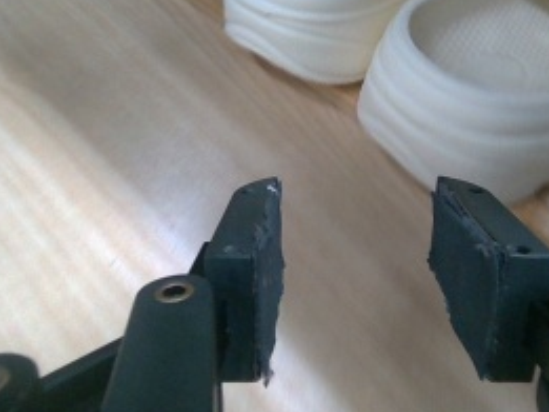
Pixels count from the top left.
### Has the surface at (x=320, y=9) got more than 3 inches of space between it and the camera?
yep

### How far is the surface at (x=249, y=215) from where the picture was taken? (in inches) Just the number.
3.5

### I'd like to know the distance between the surface at (x=327, y=156) and the surface at (x=421, y=221). (in inches) Just the number.
2.0

### camera to the surface at (x=327, y=156) distance pls
(in inches) Just the number.
8.1

### Range to the surface at (x=379, y=246)? (in inches) Just the number.
7.1

### How far are the surface at (x=320, y=9) and the surface at (x=120, y=114) from each other? (in inches) Just the number.
4.2

### At what distance from the camera does the surface at (x=421, y=221) appear? (in inches) Just the number.
7.3

